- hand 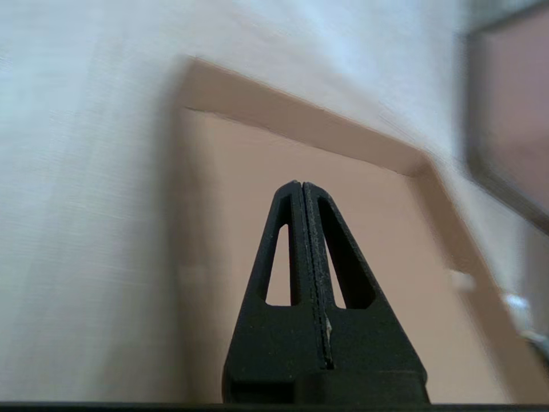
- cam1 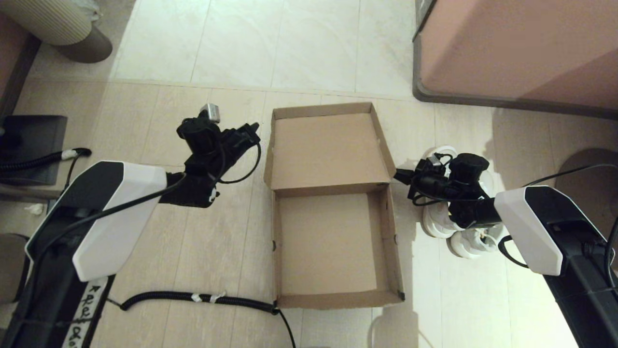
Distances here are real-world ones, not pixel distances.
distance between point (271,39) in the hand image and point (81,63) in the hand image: 190 millimeters
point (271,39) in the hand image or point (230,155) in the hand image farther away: Point (271,39) in the hand image
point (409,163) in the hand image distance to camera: 403 millimeters
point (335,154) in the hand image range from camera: 354 millimeters
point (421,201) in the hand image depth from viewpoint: 405 millimeters
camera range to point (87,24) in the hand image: 241 millimeters
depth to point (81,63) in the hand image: 236 millimeters
